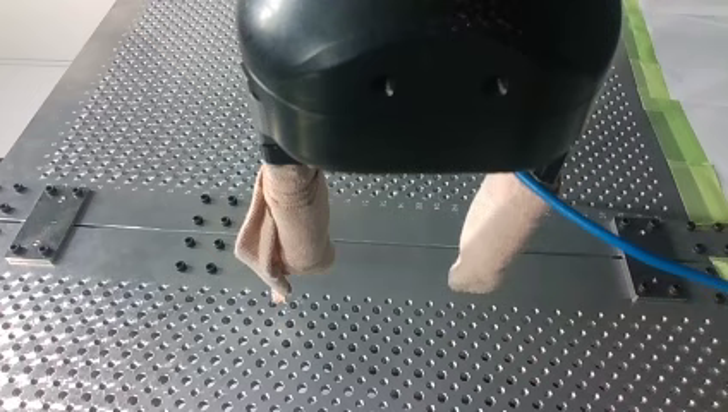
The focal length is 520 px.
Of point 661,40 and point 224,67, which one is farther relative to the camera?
point 661,40

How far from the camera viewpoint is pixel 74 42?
5.682 feet

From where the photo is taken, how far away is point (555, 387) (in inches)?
17.71

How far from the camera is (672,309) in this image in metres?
0.498

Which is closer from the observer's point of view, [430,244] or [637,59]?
[430,244]

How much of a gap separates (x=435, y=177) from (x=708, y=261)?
293mm

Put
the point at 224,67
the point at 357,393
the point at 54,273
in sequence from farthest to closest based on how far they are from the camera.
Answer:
the point at 224,67, the point at 54,273, the point at 357,393

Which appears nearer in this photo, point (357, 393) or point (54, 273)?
point (357, 393)

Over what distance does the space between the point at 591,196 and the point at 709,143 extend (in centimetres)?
19.3

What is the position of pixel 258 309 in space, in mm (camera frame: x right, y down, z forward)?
(-106, 83, 495)

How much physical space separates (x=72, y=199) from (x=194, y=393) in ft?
0.909

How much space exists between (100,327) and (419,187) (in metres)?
0.353

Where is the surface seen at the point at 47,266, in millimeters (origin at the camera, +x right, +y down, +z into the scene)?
(-323, 45, 524)

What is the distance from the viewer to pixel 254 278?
0.515m

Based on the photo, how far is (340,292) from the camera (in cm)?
50.7

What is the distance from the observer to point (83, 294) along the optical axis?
50.4 cm

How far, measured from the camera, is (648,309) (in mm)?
497

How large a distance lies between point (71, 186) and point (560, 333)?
0.543 meters

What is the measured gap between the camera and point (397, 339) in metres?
0.477

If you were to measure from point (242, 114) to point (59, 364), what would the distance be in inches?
14.07

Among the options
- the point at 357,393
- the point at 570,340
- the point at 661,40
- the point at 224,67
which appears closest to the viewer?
the point at 357,393

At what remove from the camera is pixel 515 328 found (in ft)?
1.590

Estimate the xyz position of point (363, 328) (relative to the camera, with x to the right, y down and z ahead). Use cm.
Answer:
(-0.6, 9.9, 48.3)
